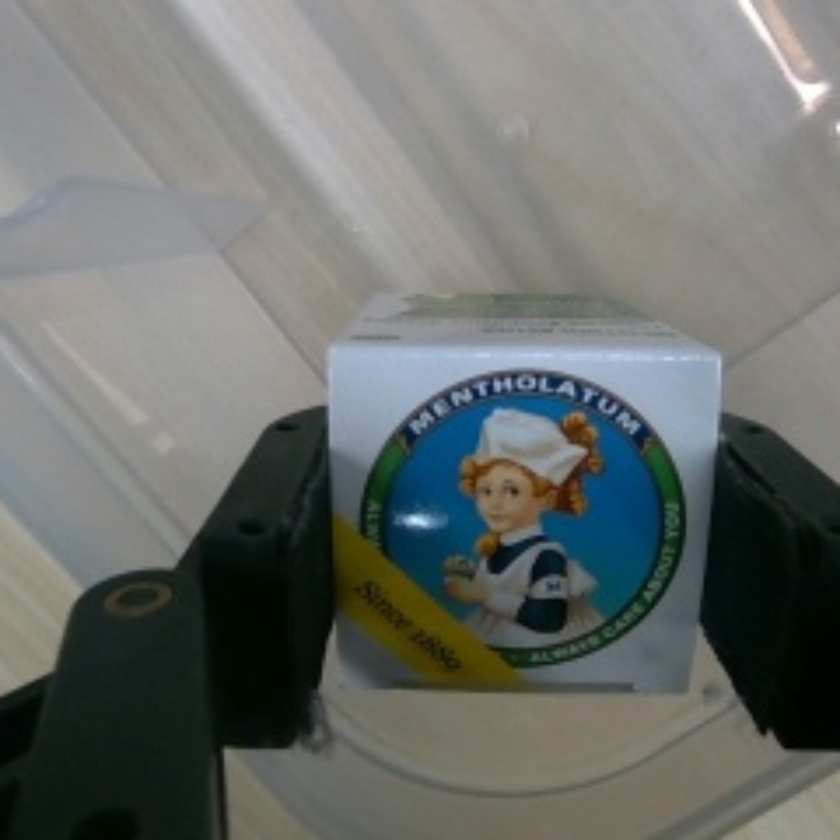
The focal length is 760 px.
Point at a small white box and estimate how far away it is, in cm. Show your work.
Pixel: (526, 404)
Edge pixels: (335, 488), (709, 495)
Span in pixels = sqrt((709 - 335)^2 + (495 - 488)^2) = 374 px
True span ≈ 4.4 cm
Depth = focal length * true span / span in pixels = 760 * 4.4 / 374 = 8.9 cm
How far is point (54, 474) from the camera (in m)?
0.186
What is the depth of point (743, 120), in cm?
16.4
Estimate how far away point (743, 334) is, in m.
0.176
